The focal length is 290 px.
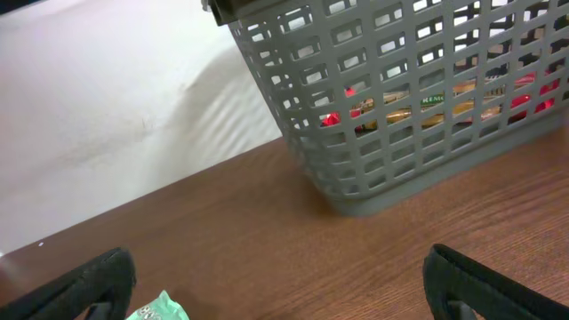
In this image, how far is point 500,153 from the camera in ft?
1.164

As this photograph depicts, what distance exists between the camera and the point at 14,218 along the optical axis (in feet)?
1.902

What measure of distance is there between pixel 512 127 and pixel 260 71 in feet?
0.976

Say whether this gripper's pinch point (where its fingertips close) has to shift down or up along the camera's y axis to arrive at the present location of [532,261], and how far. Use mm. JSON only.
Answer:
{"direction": "down", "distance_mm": 51}

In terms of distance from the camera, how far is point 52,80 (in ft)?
1.633

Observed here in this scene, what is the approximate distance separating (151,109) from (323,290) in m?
0.458

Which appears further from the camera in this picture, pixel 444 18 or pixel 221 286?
pixel 221 286

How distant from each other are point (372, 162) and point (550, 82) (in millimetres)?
216

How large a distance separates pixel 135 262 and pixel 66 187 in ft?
0.928

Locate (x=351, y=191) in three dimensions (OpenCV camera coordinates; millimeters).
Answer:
(72, 34, 318)

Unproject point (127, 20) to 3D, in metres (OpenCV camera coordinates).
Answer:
(-0.270, -0.240, 0.487)

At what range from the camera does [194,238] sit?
42.9cm

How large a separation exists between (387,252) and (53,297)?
287 mm

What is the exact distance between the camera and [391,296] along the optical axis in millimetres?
255

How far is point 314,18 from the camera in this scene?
210 mm

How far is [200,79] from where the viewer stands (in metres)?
0.549

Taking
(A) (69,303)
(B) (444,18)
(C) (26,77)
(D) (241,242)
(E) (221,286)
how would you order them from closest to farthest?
(A) (69,303) → (B) (444,18) → (E) (221,286) → (D) (241,242) → (C) (26,77)

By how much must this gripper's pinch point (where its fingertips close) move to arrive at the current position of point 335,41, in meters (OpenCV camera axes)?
(0.040, -0.128, 0.131)

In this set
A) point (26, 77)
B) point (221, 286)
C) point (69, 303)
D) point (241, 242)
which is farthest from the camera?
point (26, 77)

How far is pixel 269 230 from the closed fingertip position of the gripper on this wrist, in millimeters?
298

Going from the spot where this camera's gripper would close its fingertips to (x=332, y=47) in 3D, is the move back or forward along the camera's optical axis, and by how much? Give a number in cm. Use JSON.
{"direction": "forward", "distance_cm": 12.6}

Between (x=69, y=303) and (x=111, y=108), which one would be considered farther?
(x=111, y=108)

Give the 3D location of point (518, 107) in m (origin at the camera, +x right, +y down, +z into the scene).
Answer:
(0.258, -0.059, 0.316)

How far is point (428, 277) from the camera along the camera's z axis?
9.4 centimetres

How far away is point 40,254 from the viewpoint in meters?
0.551

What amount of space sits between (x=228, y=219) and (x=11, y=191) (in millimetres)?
464

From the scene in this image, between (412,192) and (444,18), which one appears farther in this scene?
(412,192)
